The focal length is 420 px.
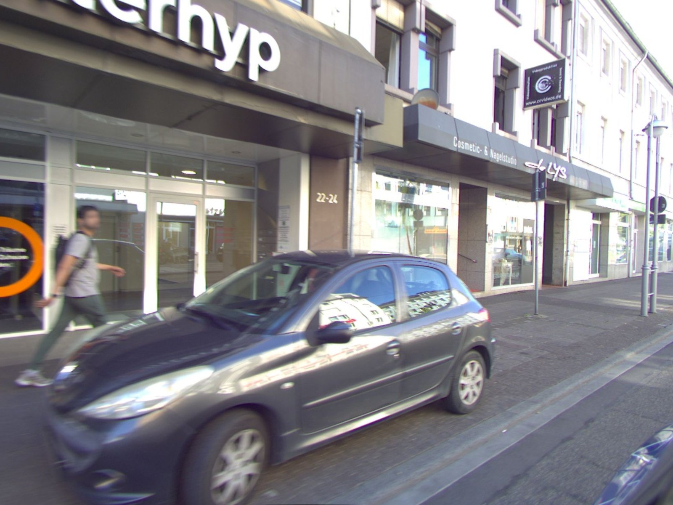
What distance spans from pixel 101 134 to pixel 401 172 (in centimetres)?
681

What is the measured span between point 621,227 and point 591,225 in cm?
329

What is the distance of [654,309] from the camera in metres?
10.6

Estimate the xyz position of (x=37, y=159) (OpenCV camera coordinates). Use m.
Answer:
(-4.41, -1.32, 5.87)

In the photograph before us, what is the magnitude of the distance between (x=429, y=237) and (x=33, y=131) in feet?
28.6

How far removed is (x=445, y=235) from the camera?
35.5ft

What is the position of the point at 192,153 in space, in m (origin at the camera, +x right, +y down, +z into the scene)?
(-2.68, -1.76, 7.57)

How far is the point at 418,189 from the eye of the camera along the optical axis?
11.4 meters

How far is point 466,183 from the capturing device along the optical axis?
12.3 metres

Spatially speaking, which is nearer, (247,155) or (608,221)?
(247,155)

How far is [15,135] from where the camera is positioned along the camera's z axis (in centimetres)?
593

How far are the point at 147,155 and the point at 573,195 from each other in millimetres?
14380

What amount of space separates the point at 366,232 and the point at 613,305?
7227mm

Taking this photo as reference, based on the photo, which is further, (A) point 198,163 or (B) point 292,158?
(A) point 198,163

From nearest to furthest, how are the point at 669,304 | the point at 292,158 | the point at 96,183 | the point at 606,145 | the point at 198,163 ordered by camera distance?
the point at 96,183 < the point at 292,158 < the point at 198,163 < the point at 669,304 < the point at 606,145

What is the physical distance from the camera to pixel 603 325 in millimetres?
8466

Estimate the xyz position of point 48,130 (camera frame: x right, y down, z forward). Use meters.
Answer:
(-4.31, -1.75, 5.97)

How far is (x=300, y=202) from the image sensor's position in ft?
24.8

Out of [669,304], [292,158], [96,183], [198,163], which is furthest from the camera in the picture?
[669,304]

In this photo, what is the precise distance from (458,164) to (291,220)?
15.5ft

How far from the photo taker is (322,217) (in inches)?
308

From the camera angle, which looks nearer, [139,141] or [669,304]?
[139,141]

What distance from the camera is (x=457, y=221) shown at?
1267 centimetres
